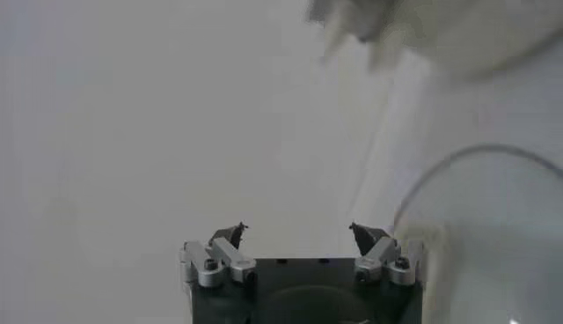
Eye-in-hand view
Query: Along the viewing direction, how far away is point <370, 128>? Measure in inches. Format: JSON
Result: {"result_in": 24.5}
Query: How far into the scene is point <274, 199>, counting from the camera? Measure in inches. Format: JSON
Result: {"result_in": 24.3}
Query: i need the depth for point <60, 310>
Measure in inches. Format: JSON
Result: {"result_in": 23.2}
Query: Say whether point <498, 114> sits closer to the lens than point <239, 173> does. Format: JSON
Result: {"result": true}
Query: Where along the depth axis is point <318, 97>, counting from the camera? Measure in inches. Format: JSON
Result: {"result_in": 24.1}
